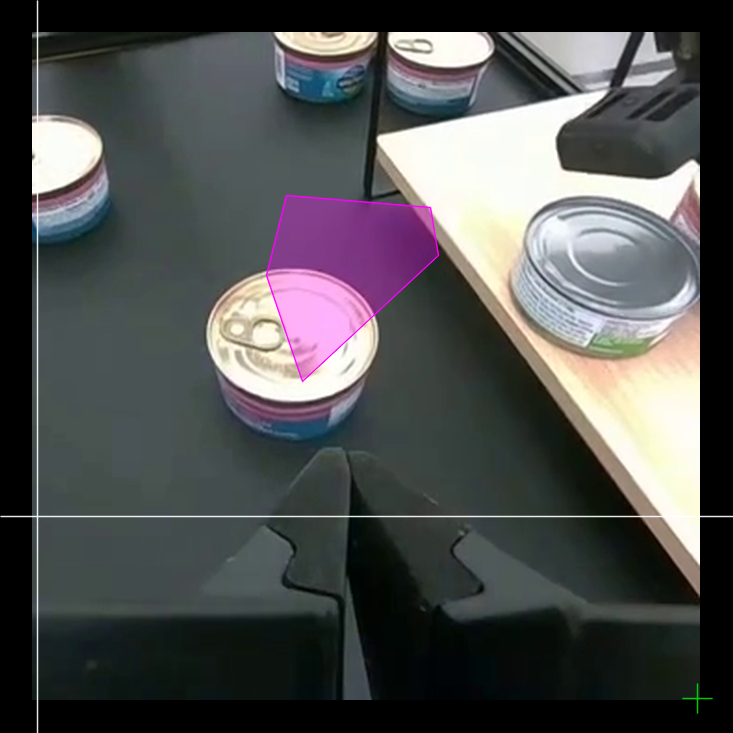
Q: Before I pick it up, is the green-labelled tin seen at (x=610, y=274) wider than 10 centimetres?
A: no
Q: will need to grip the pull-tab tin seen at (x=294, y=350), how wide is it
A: The pull-tab tin seen at (x=294, y=350) has a width of 8.4 centimetres.
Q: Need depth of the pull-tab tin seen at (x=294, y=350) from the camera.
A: The photo places the pull-tab tin seen at (x=294, y=350) at a depth of 29.7 centimetres.
